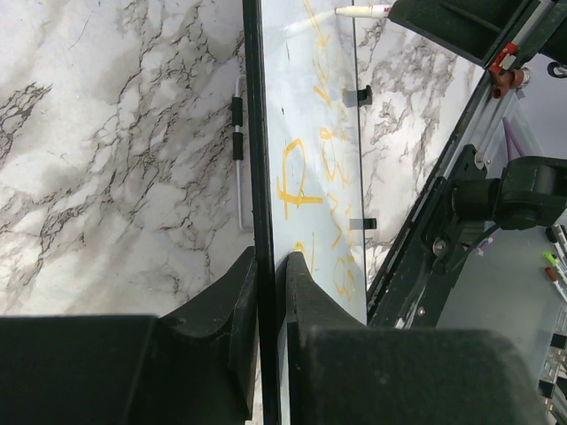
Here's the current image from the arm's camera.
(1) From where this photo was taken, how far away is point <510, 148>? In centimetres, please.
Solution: Depth: 65.1 centimetres.
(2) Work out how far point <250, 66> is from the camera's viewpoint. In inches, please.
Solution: Maybe 4.8 inches.
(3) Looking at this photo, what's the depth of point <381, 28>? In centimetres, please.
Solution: It's 45.7 centimetres away.
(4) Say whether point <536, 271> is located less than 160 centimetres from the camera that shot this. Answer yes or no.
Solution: yes
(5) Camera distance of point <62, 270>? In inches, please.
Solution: Somewhere near 10.1 inches.
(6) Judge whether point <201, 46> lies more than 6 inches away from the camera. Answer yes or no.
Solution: yes
